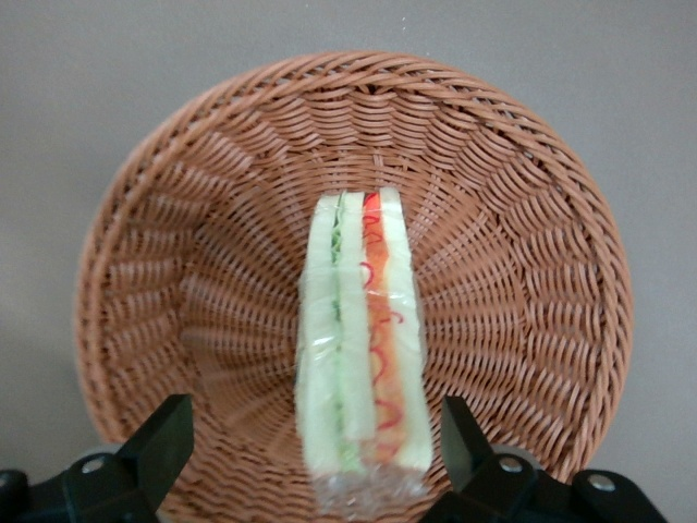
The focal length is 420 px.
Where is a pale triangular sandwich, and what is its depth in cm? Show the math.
Location: (359, 339)
Endpoints: (297, 359), (425, 348)
Span in the image = sqrt((425 - 297)^2 + (359 - 348)^2) = 128 px
Real span: about 5.5 cm
Depth = focal length * real span / span in the image = 420 * 5.5 / 128 = 18.0 cm
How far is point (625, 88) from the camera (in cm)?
24.8
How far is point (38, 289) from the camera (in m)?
0.277
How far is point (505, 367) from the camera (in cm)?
26.9
